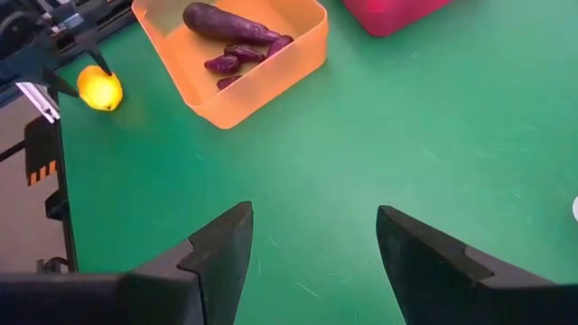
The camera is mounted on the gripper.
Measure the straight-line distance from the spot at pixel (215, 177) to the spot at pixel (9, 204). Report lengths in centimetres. A straight line from the spot at pixel (215, 177) to the spot at pixel (9, 204) would be 202.1 centimetres long.
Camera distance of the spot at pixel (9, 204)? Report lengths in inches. Looking through the camera, the spot at pixel (9, 204) is about 65.5 inches away.
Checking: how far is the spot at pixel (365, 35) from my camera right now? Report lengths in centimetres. The camera sees the spot at pixel (365, 35) at a depth of 37.5 centimetres.
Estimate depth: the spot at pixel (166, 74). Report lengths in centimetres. The camera is separated from the spot at pixel (166, 74) by 44.3 centimetres.
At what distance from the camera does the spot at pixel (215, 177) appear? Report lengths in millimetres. Looking through the camera, the spot at pixel (215, 177) is about 350 millimetres away.
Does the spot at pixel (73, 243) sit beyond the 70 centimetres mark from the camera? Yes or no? No.
